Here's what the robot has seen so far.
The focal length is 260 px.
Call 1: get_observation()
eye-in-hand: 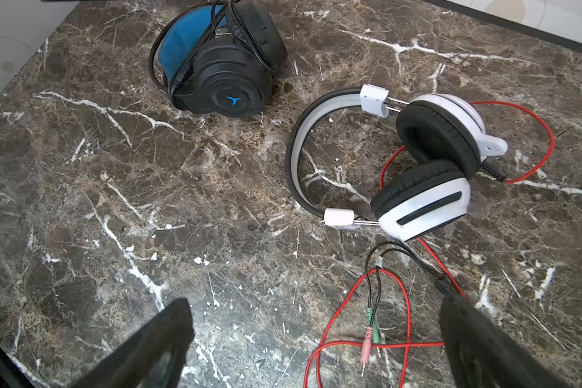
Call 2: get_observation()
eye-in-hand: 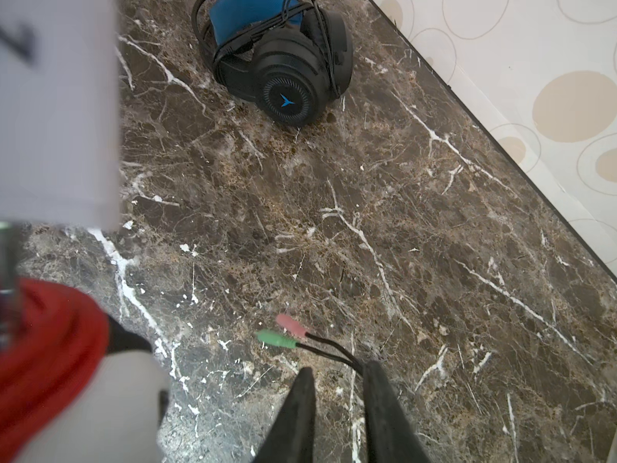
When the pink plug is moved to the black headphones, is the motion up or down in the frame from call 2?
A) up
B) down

A

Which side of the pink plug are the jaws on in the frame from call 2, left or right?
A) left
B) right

B

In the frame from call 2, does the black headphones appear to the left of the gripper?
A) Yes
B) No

A

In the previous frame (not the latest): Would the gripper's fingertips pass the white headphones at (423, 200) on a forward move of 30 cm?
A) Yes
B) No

A

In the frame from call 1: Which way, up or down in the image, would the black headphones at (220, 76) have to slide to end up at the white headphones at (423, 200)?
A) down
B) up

A

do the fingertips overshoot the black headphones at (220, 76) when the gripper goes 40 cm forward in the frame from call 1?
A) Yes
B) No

A

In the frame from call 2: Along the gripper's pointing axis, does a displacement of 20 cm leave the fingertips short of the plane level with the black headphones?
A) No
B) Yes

B

